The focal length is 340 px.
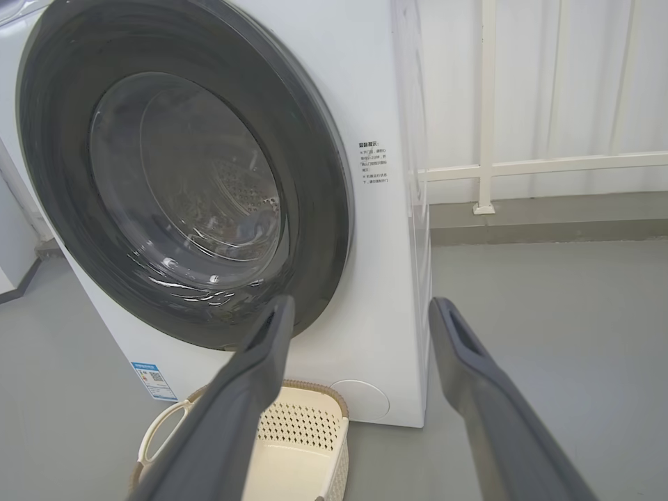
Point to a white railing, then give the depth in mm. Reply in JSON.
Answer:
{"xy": [601, 163], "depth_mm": 1016}

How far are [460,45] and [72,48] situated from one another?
0.96 meters

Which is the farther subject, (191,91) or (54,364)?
(54,364)

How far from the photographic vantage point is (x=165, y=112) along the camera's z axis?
44.3cm

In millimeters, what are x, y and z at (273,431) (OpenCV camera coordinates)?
(-106, 316, 597)

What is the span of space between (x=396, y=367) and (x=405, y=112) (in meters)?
0.35

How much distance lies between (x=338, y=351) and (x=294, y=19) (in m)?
0.43

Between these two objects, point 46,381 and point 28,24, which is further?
point 46,381

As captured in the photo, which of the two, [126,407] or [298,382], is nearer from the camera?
[298,382]

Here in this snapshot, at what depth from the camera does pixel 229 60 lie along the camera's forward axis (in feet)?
1.11

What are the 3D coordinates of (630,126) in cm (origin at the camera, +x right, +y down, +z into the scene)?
(90.9, -38.1, 97.4)

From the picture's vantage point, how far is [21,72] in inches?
15.77

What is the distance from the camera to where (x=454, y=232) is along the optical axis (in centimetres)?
114.6

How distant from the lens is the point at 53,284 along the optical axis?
59.24 inches

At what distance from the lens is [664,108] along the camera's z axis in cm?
92.4

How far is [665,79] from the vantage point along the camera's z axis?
2.925ft

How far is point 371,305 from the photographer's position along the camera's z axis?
1.508 ft

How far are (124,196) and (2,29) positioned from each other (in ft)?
0.79
